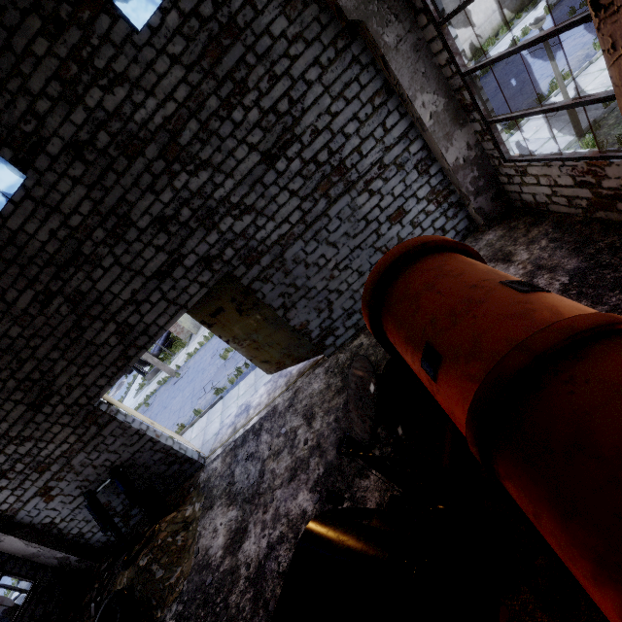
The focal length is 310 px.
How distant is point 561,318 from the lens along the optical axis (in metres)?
3.08

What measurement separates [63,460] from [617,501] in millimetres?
12305

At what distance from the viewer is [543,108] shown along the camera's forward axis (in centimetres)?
520

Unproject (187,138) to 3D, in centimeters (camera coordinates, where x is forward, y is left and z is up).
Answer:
(650, 259, 360)

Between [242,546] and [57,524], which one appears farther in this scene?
[57,524]

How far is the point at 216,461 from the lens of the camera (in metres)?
9.98

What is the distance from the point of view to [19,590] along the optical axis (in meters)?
11.9

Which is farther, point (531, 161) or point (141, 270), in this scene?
point (141, 270)

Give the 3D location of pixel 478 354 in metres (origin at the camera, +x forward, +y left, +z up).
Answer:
(3.36, -1.81, -0.47)

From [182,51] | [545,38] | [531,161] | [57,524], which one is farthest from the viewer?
[57,524]

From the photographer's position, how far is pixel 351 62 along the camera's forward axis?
6414 mm

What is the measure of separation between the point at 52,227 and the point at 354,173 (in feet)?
22.3

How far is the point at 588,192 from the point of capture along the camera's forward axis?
5668mm

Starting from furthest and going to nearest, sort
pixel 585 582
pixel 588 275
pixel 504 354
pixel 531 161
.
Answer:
1. pixel 531 161
2. pixel 588 275
3. pixel 504 354
4. pixel 585 582

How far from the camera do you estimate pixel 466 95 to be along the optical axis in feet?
20.9

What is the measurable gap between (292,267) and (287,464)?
4.84 m

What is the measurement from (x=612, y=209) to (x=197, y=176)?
8.01 metres

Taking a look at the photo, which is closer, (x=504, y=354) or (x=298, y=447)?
(x=504, y=354)

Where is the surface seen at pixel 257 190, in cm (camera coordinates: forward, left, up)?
(712, 124, 275)

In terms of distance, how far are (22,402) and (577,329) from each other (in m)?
11.8

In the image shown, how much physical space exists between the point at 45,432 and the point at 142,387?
771 inches

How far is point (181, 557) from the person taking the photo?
7.99 m

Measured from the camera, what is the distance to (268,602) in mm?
5555
